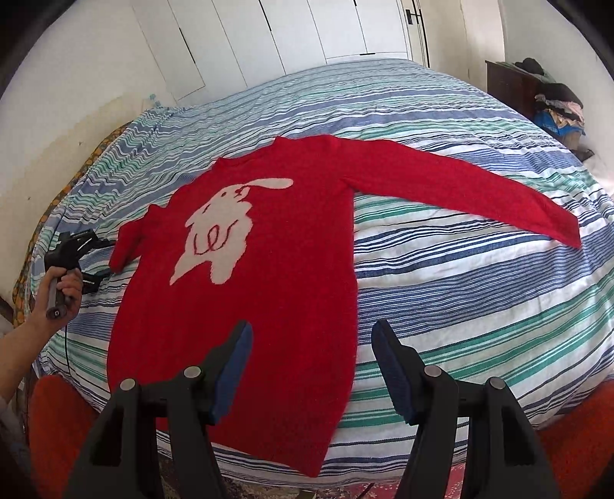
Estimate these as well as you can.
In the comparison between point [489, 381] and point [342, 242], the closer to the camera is point [489, 381].
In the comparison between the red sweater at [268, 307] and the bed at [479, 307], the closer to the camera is the bed.
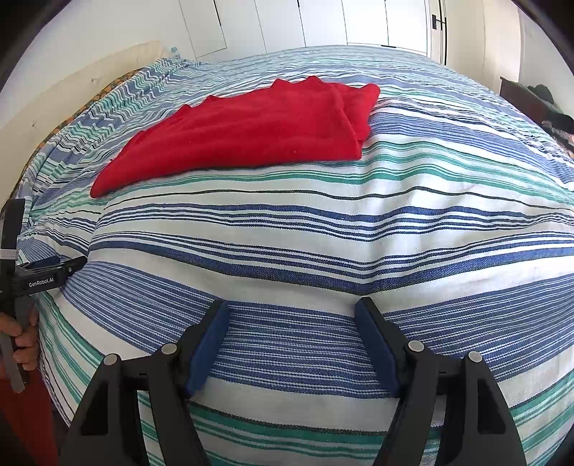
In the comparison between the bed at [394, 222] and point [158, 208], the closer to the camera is the bed at [394, 222].
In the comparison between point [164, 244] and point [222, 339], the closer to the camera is point [222, 339].
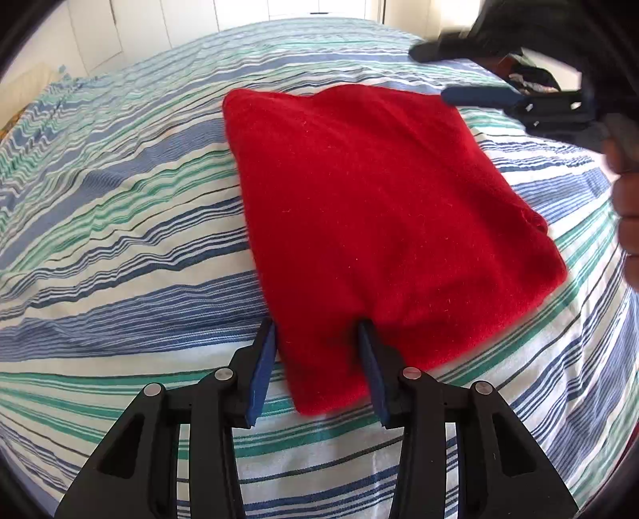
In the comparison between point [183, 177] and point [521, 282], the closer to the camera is point [521, 282].
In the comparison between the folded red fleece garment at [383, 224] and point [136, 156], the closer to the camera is the folded red fleece garment at [383, 224].
